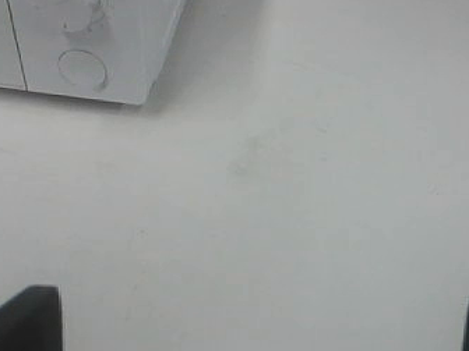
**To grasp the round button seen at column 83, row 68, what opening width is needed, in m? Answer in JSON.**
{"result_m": 0.034}

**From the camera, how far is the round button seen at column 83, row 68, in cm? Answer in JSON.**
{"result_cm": 51.3}

